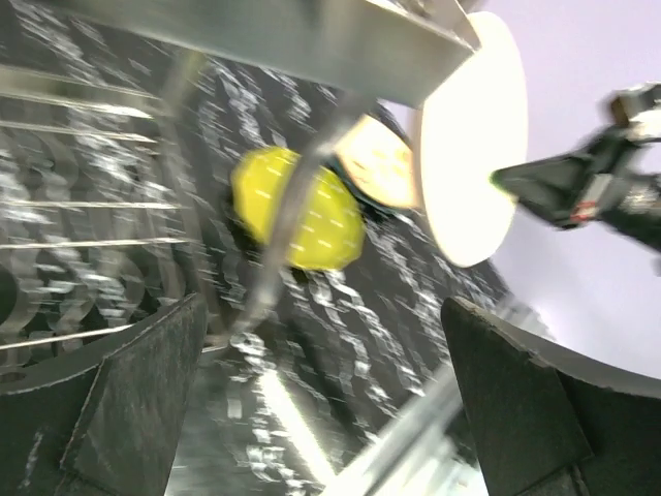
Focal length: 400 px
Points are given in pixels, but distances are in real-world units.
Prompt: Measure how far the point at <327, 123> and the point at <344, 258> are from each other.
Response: roughly 359 mm

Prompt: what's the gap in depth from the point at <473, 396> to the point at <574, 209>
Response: roughly 251 mm

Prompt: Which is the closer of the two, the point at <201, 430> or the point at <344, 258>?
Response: the point at <201, 430>

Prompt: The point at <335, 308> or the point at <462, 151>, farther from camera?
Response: the point at <335, 308>

